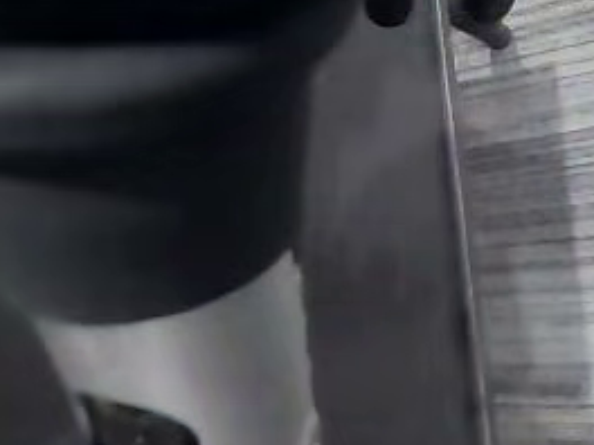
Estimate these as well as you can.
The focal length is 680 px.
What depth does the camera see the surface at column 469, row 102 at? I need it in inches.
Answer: Roughly 26 in from the viewpoint.
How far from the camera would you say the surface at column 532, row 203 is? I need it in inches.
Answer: It's roughly 24 in from the lens.
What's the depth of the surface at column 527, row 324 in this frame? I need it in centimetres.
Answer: That's 61 cm.
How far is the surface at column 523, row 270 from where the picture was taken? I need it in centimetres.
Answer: It's about 61 cm away.
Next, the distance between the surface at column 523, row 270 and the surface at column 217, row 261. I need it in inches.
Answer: Looks like 23 in.
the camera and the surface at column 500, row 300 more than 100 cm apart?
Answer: No.
